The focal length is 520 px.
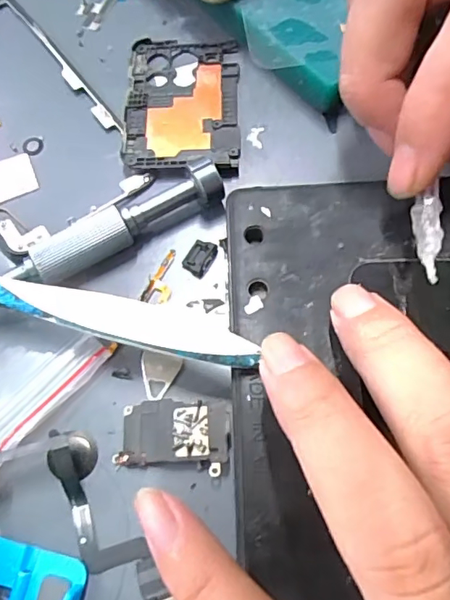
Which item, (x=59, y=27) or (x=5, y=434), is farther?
(x=59, y=27)

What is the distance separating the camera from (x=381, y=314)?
139 mm

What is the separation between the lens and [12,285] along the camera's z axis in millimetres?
170

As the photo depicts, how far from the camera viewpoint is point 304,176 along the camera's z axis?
206mm

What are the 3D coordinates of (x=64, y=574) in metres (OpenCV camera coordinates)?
(-0.046, 0.079, 0.149)

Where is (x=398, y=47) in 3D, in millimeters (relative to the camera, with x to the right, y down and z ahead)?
(49, -72, 149)

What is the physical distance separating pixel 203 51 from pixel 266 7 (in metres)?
0.032

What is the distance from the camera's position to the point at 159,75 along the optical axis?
22.5 centimetres

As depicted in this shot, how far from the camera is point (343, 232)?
17.6 cm

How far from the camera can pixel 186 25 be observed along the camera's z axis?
23.6cm

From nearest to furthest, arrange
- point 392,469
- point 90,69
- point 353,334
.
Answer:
point 392,469 → point 353,334 → point 90,69

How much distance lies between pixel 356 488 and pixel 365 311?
0.057 m

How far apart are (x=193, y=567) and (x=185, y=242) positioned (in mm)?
114

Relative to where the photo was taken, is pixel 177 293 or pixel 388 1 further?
pixel 177 293

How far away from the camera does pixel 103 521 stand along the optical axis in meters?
0.158

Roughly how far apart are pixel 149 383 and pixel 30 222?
0.081 metres

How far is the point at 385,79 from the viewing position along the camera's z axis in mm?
153

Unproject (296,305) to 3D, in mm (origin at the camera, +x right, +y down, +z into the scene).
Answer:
(23, 2, 166)

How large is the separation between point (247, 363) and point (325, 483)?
54mm

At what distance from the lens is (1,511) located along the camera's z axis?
0.160 meters

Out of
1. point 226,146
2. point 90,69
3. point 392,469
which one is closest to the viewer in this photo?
point 392,469

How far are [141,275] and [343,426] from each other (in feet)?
0.345

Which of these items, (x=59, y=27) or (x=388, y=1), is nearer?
(x=388, y=1)
